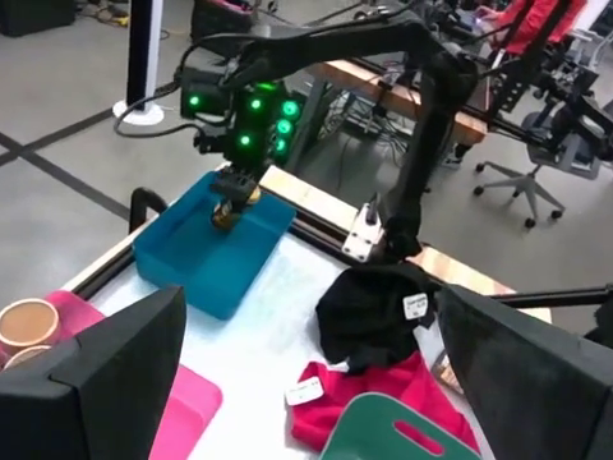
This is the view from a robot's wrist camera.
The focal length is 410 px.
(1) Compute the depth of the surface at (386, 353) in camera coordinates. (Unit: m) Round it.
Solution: 0.62 m
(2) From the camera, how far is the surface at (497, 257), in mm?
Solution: 2758 mm
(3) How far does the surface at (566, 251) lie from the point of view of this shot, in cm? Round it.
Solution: 309 cm
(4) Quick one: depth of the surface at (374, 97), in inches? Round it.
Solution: 67 in
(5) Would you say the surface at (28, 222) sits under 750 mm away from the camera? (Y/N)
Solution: N
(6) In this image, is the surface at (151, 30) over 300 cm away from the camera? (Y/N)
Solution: N
